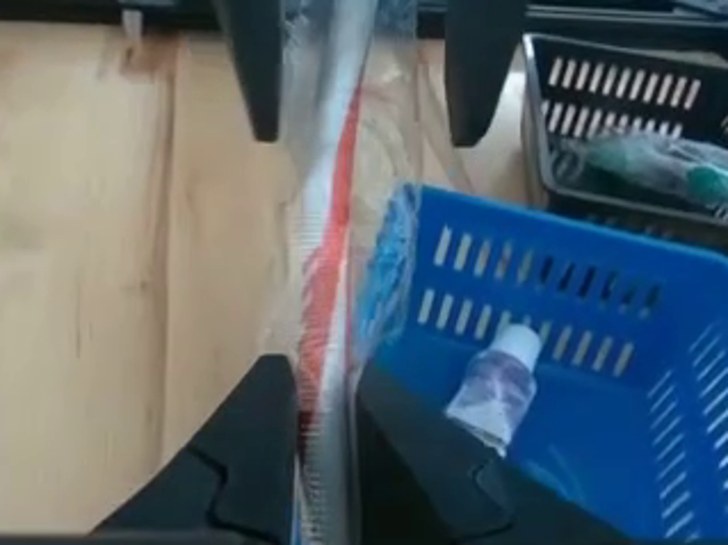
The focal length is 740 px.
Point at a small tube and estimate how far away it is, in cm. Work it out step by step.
Location: (498, 393)
Opposite edges: (469, 365), (533, 400)
Size in pixels = √((533 - 469)² + (400 - 365)²) = 73 px
Actual size ≈ 2.2 cm
Distance from the camera = focal length × actual size / size in pixels = 740 × 2.2 / 73 = 22.3 cm
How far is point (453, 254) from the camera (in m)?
0.261
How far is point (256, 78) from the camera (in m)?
0.118
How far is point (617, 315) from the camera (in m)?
0.252
